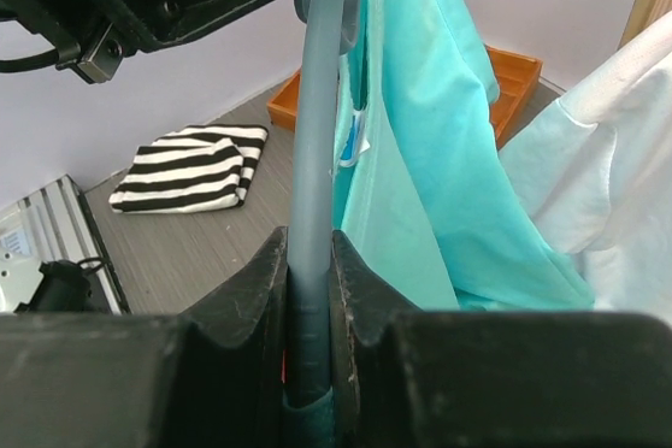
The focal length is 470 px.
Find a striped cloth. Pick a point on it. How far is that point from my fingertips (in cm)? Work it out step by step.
Where the fingertips would meet: at (308, 238), depth ≈ 14.9 cm
Striped cloth: at (196, 169), depth ≈ 74.6 cm
Forward = object depth - fingertip depth = 74.6 - 14.9 = 59.7 cm
Right of the fingertips ≈ -18.4 cm
Down from the fingertips ≈ -3.7 cm
Total distance = √(forward² + right² + down²) = √(59.7² + (-18.4)² + (-3.7)²) = 62.6 cm
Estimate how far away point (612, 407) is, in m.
0.030
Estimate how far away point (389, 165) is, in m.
0.189
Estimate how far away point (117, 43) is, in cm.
15.1
